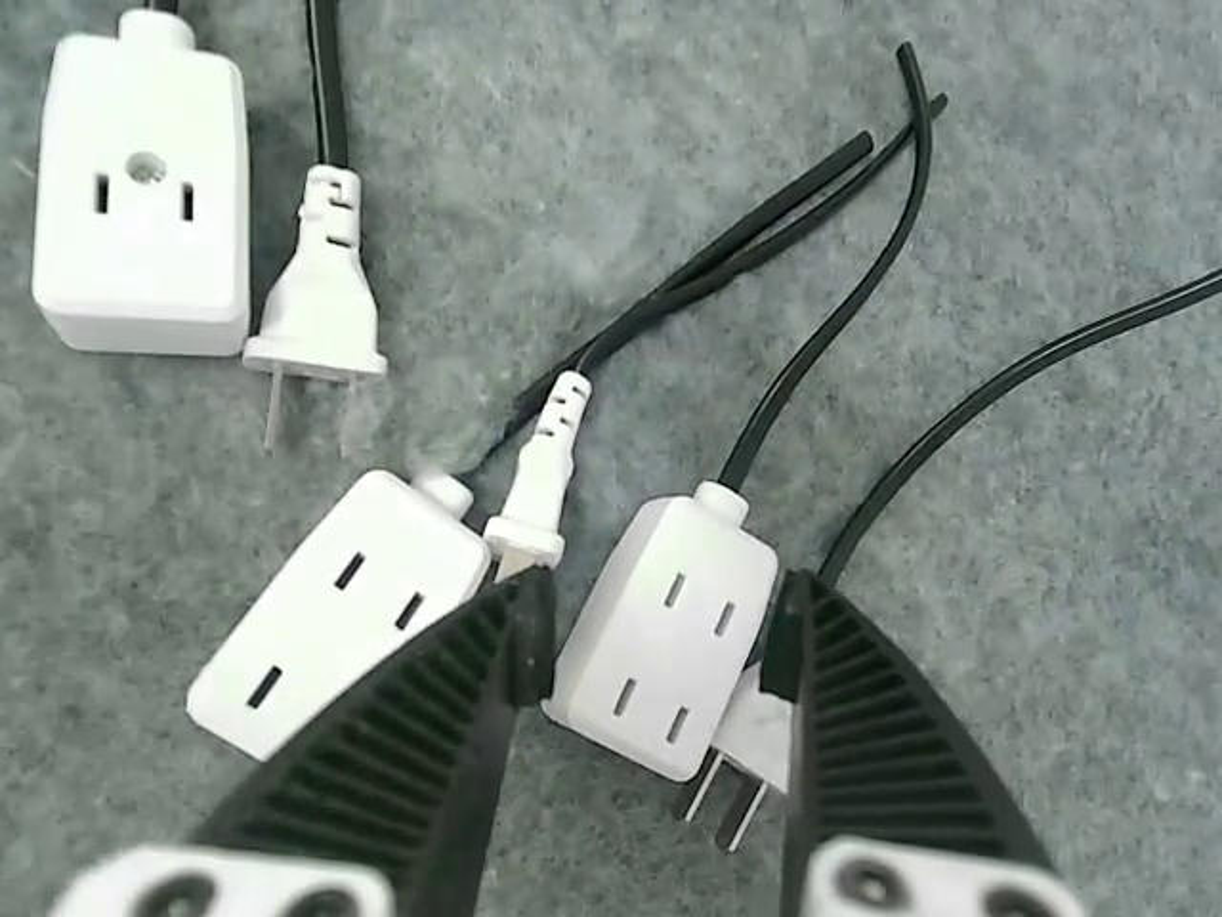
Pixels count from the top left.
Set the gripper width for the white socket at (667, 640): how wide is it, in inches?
1.2 inches
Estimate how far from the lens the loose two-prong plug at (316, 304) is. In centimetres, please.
14.7 centimetres
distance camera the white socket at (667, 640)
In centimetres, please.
15.8 centimetres
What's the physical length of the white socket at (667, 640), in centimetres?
5.5 centimetres
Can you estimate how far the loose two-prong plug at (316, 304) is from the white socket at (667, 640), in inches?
3.4 inches
